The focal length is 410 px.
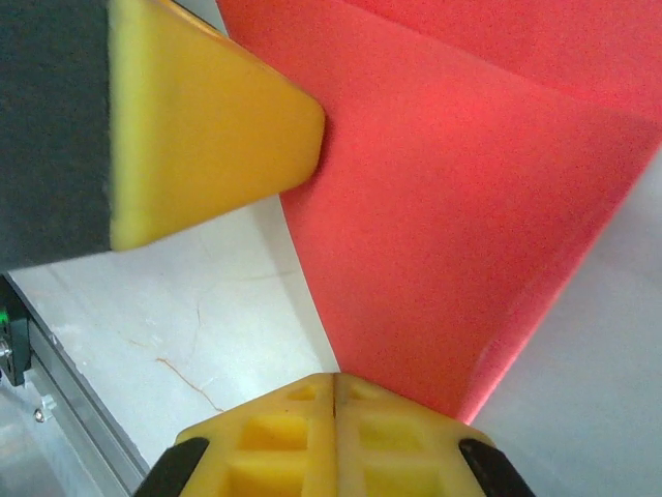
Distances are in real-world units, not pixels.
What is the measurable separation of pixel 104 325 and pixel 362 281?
0.470ft

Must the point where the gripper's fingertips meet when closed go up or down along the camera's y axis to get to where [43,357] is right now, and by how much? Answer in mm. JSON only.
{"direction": "down", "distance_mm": 35}

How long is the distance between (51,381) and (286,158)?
0.881 ft

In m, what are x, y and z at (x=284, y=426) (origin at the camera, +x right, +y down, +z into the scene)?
(-0.008, 0.032, 0.072)

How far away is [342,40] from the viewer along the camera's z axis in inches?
2.95

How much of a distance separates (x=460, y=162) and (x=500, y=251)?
16 mm

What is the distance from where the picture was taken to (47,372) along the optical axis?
0.259m

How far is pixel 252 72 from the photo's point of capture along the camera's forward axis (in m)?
0.062

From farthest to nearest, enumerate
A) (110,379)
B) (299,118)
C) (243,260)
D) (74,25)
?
(110,379) → (243,260) → (299,118) → (74,25)

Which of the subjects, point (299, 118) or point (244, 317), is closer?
point (299, 118)

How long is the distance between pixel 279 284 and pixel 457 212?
1.93 inches

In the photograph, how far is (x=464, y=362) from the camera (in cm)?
7.4

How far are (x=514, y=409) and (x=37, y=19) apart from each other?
89 millimetres

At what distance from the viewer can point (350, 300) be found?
8.8 cm

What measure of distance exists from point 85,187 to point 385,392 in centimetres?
6.3

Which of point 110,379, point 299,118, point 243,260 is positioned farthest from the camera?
point 110,379

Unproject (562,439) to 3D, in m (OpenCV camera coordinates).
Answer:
(0.039, 0.032, 0.067)

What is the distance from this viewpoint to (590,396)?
0.063 meters

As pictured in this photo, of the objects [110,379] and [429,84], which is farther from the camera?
[110,379]

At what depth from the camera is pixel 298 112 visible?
71 millimetres

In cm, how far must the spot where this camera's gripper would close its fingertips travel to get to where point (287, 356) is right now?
1.8

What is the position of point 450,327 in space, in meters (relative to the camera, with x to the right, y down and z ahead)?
(0.022, 0.014, 0.074)

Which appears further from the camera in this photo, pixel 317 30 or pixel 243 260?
pixel 243 260

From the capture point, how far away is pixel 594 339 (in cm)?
6.1

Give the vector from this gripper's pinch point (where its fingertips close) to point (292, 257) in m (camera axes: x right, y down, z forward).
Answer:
(-0.010, -0.032, 0.002)

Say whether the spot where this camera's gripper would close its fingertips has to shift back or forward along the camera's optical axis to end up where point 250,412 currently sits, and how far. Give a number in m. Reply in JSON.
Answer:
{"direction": "back", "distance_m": 0.022}

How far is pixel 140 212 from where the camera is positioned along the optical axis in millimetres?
58
